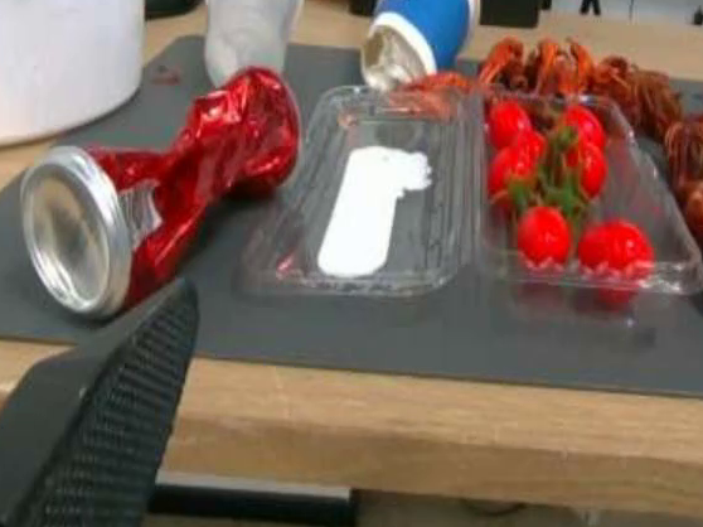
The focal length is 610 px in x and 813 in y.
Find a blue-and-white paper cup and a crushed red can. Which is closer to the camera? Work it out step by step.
Blue-and-white paper cup: at (427, 4), depth ≈ 48.9 cm
Crushed red can: at (114, 218), depth ≈ 24.3 cm
Comparison: 24.3 < 48.9
Closer: crushed red can
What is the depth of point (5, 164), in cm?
38.1
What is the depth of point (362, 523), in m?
1.17
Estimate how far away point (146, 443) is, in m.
0.10
